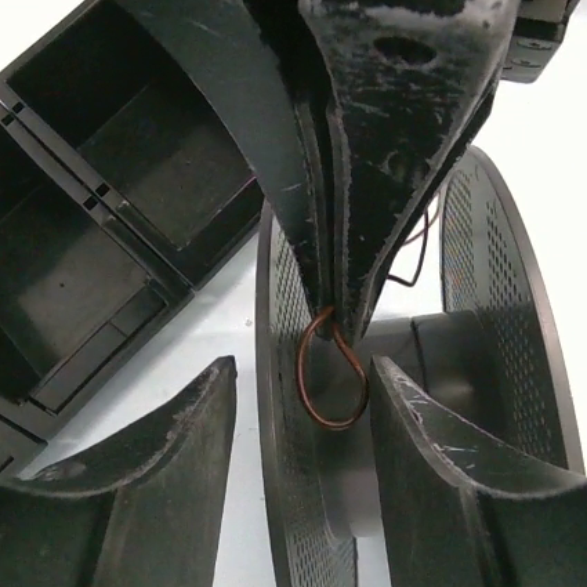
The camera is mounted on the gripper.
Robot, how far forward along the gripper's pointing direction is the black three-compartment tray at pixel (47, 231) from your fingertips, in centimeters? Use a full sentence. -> Along the tool axis, the black three-compartment tray at pixel (47, 231) sits beyond the tool tip by 20.5 cm.
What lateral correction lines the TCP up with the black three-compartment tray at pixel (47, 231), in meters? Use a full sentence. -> Taken left-right from the claw, the black three-compartment tray at pixel (47, 231) is located 0.185 m to the left.
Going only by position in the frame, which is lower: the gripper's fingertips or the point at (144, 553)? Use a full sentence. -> In the frame, the point at (144, 553) appears lower than the gripper's fingertips.
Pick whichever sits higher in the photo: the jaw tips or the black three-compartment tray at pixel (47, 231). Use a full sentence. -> The black three-compartment tray at pixel (47, 231) is higher in the photo.
